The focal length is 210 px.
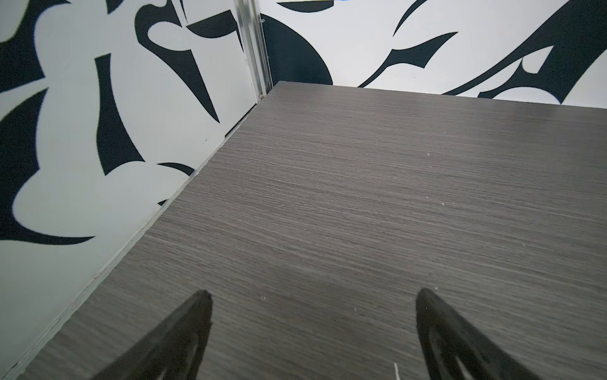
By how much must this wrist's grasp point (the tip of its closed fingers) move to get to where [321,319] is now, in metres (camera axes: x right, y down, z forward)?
(0.012, 0.039, 0.059)

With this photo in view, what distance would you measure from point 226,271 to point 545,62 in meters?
0.53

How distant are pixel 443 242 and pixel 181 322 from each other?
0.656 feet

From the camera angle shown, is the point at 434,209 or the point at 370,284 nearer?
the point at 370,284

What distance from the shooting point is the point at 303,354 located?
0.14 meters

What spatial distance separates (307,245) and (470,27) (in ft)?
1.33

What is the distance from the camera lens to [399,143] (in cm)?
29.1

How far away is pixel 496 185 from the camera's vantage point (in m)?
0.23

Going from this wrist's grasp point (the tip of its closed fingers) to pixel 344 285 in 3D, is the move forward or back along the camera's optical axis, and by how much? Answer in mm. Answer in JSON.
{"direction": "forward", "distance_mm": 74}

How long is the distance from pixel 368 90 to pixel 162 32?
0.33 meters

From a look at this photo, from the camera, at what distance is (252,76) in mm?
435

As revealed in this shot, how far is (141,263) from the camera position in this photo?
0.637 ft

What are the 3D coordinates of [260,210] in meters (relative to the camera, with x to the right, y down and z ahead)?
(-0.049, 0.024, 0.226)

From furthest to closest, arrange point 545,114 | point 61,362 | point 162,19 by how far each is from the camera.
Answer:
point 545,114
point 162,19
point 61,362

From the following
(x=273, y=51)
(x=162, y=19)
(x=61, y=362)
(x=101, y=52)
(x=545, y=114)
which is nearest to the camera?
(x=61, y=362)

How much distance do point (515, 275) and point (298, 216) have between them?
0.18m

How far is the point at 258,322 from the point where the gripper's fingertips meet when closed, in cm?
8.0

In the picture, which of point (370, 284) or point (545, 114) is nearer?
point (370, 284)

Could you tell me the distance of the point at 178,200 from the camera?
24.3 cm

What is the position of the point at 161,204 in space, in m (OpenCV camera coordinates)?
(-0.202, 0.024, 0.296)

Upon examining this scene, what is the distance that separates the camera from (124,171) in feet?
0.81

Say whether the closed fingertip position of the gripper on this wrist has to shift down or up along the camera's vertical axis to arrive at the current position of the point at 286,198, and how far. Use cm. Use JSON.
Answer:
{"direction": "up", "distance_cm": 3.8}

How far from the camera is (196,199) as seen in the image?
0.796 ft

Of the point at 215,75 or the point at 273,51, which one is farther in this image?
the point at 273,51

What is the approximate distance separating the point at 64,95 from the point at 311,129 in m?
0.27

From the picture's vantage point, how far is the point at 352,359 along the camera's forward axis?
0.14 m

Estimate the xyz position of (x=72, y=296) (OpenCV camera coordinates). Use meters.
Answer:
(-0.243, 0.107, 0.221)
